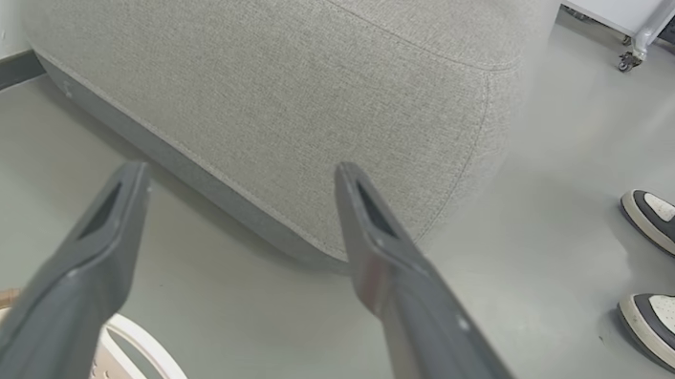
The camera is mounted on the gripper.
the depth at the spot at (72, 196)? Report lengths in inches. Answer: About 19.4 inches
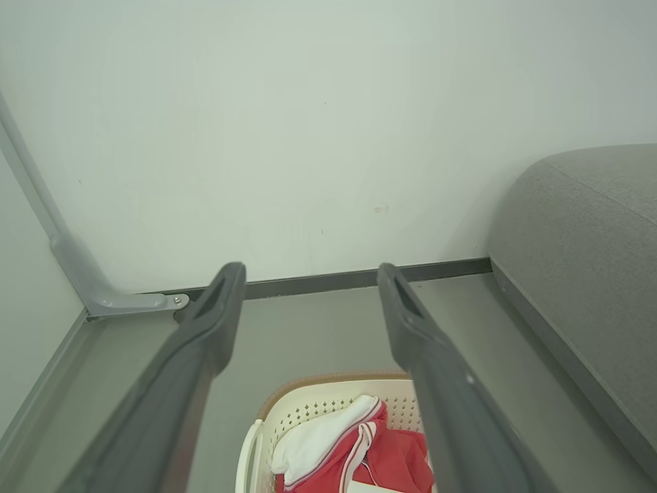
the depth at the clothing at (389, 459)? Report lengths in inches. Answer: About 16.0 inches
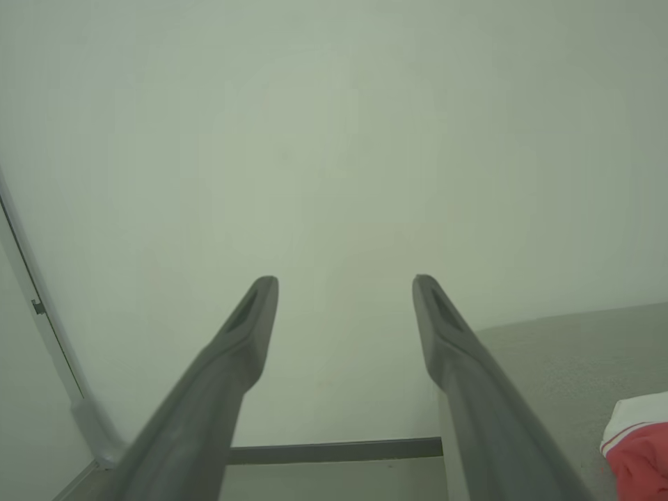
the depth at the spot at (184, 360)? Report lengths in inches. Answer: About 29.9 inches
